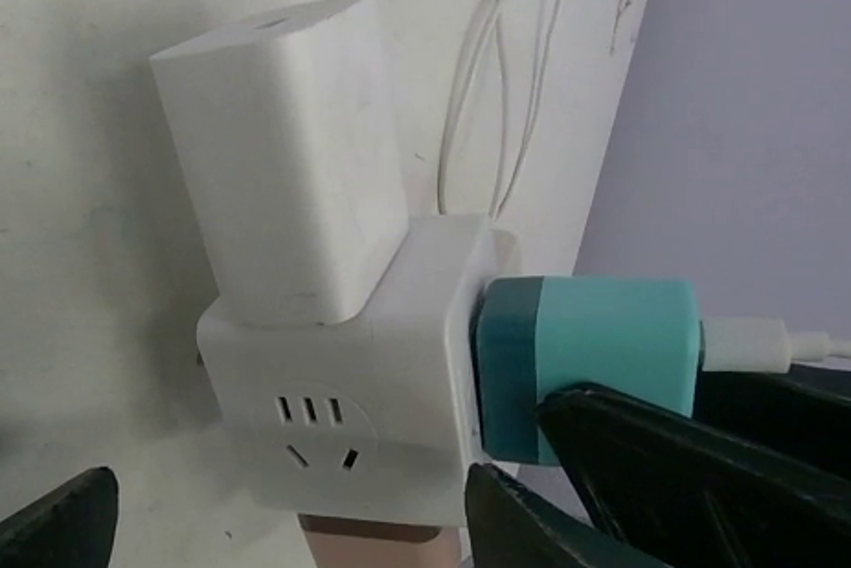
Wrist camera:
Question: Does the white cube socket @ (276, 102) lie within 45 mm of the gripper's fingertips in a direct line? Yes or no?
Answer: no

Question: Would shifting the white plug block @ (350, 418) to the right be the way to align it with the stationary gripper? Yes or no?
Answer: no

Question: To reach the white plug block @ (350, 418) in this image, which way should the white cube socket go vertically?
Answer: down

